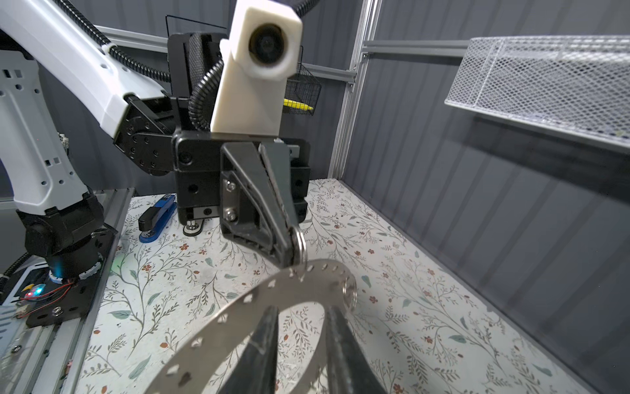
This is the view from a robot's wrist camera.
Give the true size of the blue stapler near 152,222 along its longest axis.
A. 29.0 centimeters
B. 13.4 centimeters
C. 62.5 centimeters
B
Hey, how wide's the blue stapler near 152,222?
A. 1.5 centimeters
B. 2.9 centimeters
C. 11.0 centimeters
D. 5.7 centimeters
D
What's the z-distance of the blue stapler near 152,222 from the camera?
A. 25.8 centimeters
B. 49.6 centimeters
B
